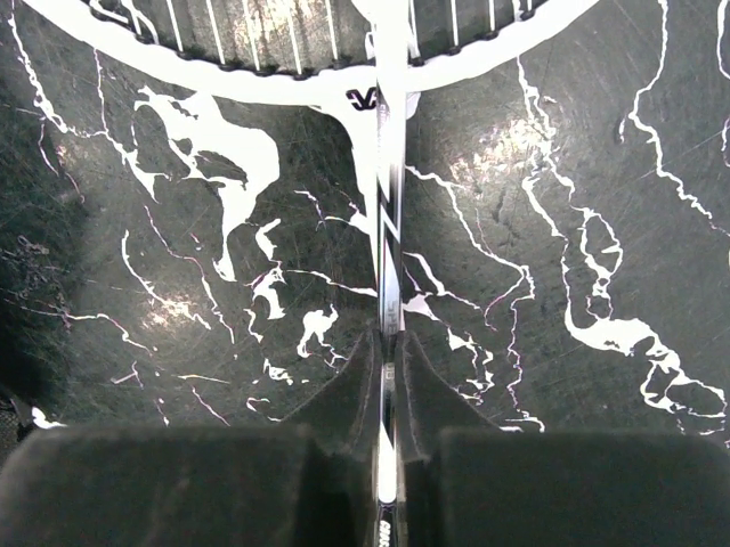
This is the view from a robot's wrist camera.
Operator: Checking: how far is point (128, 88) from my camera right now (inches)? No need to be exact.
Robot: Approximately 5in.
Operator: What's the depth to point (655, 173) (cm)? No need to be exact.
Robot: Point (655, 173) sits about 14cm away.
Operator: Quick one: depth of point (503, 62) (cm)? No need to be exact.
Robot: The camera is 12cm from point (503, 62).
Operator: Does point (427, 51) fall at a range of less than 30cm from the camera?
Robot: Yes
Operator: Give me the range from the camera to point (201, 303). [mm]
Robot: Roughly 163mm from the viewpoint.
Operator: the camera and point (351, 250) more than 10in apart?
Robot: No
